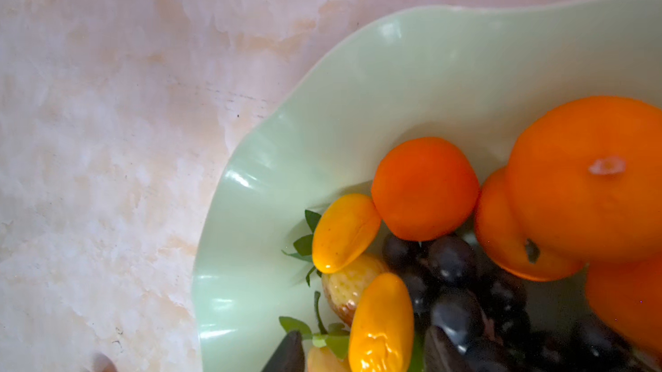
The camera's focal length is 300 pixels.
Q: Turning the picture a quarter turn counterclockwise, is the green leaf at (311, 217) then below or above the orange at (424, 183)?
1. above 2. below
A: 2.
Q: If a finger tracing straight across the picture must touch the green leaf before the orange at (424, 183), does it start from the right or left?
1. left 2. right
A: 1.
